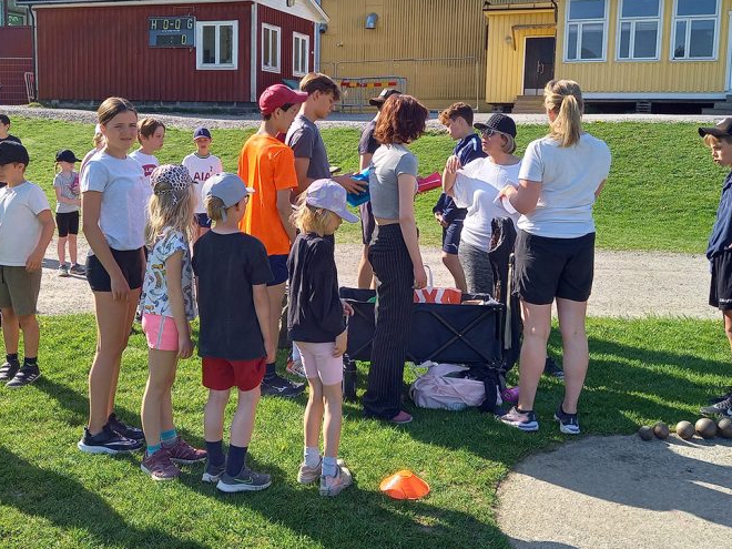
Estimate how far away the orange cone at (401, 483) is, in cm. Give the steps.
Endpoints: (379, 486), (430, 487)
Physical size ≈ 27.1 cm
Size in pixels = sqrt((430 - 379)^2 + (487 - 486)^2) = 51 px
Focal length ≈ 740 px
Depth = focal length * physical size / size in pixels = 740 * 27.1 / 51 = 393.2 cm
